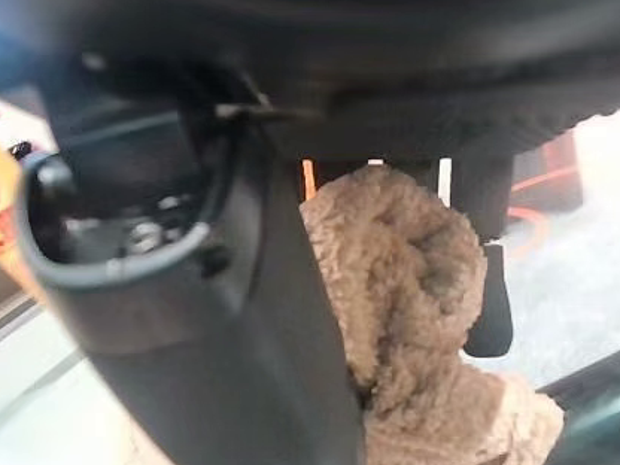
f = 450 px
- camera-to-surface at (500,418) minus camera-to-surface at (167,105)? Measure in inches.
- In this image, the surface at (500,418) is behind the surface at (167,105) by roughly 1.4 in.
- camera-to-surface at (483,449) minus camera-to-surface at (227,444)? Measure in inches.
- In this image, the surface at (483,449) is behind the surface at (227,444) by roughly 0.8 in.
- camera-to-surface at (505,447) minus camera-to-surface at (297,318)? Measure in inches.
- In this image, the surface at (505,447) is behind the surface at (297,318) by roughly 1.0 in.
- How much distance separates the camera from the surface at (69,176)? Measure in inches.
- The surface at (69,176) appears at a camera distance of 2.3 in.
